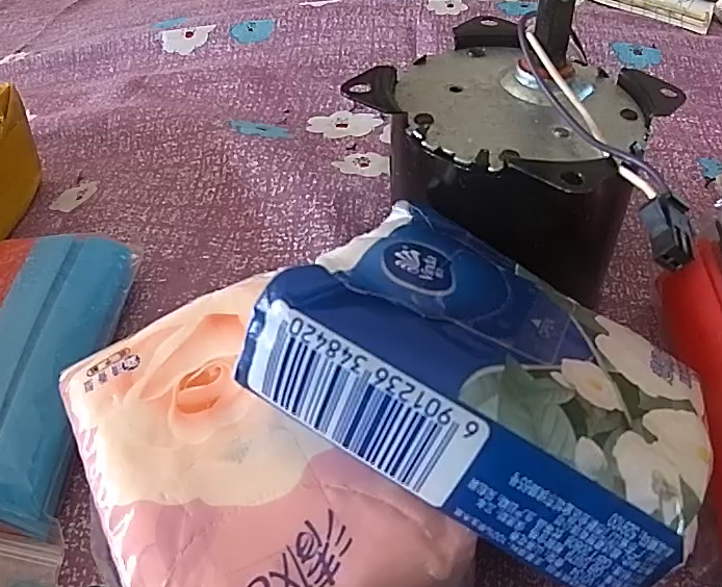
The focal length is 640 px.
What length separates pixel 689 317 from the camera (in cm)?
12.6

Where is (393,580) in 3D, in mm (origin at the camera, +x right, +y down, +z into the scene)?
(5, 42, 87)

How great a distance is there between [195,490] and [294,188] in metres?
0.116

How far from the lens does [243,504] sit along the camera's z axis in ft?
0.317

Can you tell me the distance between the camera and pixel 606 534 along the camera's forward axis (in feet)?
0.256

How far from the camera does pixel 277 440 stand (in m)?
0.104

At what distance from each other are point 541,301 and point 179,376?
68 mm

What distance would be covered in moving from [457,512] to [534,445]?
0.017 m

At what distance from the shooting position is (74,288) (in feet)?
0.492

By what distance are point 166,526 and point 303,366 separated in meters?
0.036

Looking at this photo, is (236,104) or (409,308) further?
(236,104)

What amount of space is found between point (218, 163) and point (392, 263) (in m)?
0.127

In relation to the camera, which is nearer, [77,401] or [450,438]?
[450,438]

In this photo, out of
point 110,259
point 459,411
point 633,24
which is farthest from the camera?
point 633,24

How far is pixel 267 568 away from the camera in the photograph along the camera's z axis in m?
0.089

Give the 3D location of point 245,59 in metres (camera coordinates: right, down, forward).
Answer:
(-0.052, -0.106, 0.271)

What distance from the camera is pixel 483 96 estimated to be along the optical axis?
13.5 centimetres

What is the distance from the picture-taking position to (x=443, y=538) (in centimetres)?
9.1

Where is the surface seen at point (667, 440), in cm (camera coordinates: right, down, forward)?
(4.7, 2.1, 8.8)

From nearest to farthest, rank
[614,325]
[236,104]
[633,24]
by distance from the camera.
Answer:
[614,325] → [236,104] → [633,24]

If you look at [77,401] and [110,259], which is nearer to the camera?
[77,401]

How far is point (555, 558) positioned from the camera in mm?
83

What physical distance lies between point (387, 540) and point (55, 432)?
7.9cm
